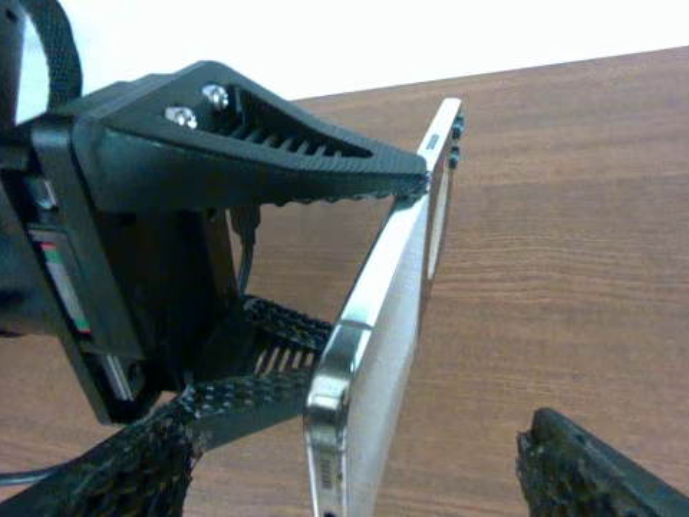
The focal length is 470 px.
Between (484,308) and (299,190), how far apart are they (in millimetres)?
239

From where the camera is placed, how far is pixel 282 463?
1.010ft

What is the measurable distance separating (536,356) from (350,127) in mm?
295

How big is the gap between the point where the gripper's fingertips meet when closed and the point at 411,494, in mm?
208

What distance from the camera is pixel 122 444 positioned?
74 mm

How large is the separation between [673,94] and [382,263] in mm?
393

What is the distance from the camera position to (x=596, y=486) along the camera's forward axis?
2.66 inches

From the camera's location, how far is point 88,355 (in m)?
0.141

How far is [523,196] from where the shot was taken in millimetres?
361

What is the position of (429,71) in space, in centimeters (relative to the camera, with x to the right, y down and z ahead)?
(8.8, -19.2, 47.1)

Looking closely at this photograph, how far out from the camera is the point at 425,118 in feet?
1.473

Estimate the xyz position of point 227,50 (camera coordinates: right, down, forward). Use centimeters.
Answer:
(-12.6, -22.5, 50.7)

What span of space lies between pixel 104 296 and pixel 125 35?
1.658ft

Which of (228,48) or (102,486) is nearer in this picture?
(102,486)

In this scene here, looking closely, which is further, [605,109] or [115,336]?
[605,109]

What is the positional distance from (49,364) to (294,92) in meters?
0.371

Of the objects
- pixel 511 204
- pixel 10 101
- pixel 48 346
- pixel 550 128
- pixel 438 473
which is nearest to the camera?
pixel 10 101

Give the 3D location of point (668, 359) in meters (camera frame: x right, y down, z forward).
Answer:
(0.190, 0.059, 0.264)

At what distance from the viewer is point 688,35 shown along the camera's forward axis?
38.4 cm

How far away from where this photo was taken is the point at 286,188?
0.112 m

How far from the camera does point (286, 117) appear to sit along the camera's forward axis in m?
0.134

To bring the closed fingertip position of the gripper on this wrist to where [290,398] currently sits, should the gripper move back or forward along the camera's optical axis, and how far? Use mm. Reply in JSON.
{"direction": "forward", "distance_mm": 61}

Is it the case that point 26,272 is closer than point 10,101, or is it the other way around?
point 26,272

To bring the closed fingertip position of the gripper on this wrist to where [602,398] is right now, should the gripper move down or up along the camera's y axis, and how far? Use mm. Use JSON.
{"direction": "down", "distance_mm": 47}

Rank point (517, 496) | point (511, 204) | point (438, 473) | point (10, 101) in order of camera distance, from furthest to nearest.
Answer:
point (511, 204), point (438, 473), point (517, 496), point (10, 101)

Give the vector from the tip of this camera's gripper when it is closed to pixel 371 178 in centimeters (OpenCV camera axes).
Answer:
(0.3, -5.5, 2.2)

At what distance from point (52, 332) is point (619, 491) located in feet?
0.493
